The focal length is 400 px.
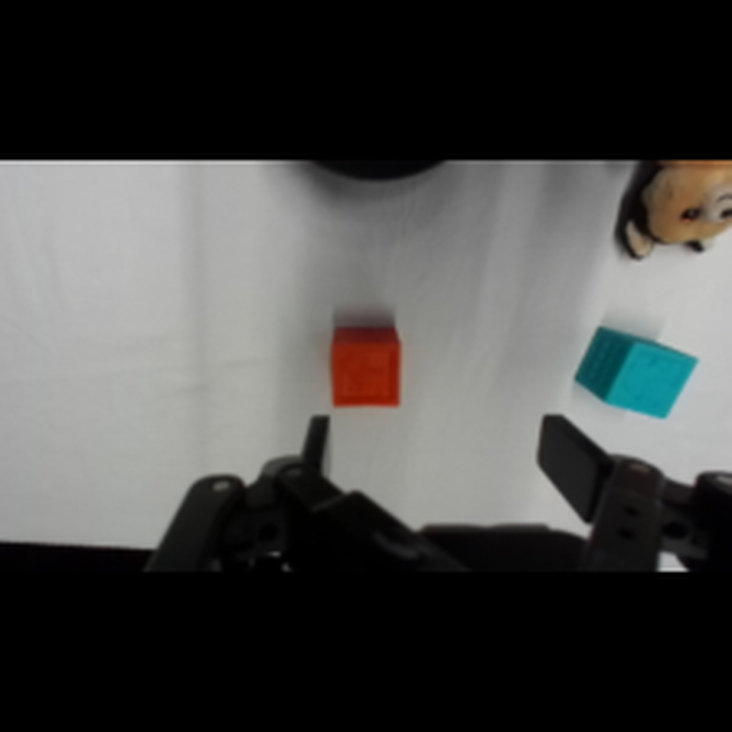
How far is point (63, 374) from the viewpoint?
0.376 metres

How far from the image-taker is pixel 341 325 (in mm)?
357

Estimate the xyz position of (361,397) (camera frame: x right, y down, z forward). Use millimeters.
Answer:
(-5, 21, 321)

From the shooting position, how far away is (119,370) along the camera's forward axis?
0.375 m

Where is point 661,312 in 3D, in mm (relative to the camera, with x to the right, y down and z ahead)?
(263, -53, 353)

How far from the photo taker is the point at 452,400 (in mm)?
382

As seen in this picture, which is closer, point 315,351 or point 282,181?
point 282,181

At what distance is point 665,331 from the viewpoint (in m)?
0.359

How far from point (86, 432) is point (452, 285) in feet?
1.268

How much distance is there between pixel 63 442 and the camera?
1.321 ft

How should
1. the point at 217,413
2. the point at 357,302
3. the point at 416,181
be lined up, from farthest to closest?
the point at 217,413 → the point at 357,302 → the point at 416,181

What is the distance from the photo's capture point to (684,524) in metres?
0.105

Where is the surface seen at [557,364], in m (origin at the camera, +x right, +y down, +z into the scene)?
(0.177, -0.006, 0.370)

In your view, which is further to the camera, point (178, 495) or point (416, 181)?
point (178, 495)

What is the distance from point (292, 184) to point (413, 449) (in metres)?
0.267

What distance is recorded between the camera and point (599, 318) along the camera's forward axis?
0.355 m

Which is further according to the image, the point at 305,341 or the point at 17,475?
the point at 17,475

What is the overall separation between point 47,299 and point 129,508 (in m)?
0.230

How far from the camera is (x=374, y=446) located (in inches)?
15.74

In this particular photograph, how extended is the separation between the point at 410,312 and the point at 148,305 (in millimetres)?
233

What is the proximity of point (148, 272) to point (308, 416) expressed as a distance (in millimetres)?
192

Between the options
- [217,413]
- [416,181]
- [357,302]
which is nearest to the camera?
[416,181]

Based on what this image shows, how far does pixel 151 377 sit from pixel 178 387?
0.025 metres
